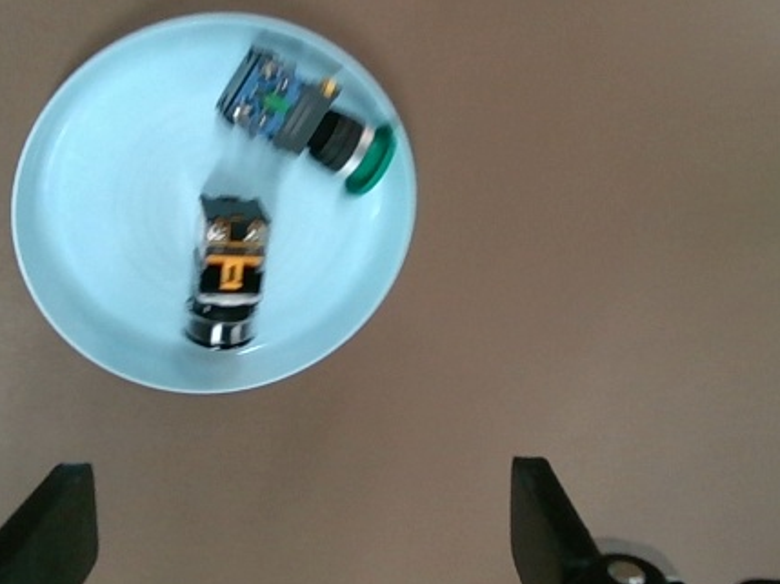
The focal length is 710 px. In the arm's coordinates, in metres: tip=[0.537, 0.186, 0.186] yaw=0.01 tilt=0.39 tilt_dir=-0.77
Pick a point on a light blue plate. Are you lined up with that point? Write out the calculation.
Light blue plate: pixel (130, 140)
Spot straight below the gripper: (221, 224)
Gap right in the image ≈ -0.035 m
Gap up in the image ≈ 0.034 m
Image right, in the arm's axes = (cos(yaw), sin(yaw)) = (cos(0.01), sin(0.01)) = (1.000, 0.010)
Image up, in the arm's axes = (-sin(yaw), cos(yaw)) = (-0.010, 1.000)
Move = gap right * image right + gap up * image up = -0.035 * (1.000, 0.010) + 0.034 * (-0.010, 1.000) = (-0.035, 0.034) m
Target = tip + move = (0.537, 0.186) + (-0.035, 0.034) = (0.502, 0.220) m
Distance to move = sqrt((-0.035)^2 + 0.034^2) = 0.049 m
Lined up (within 0.02 m)? 0.049 >= 0.02, so no
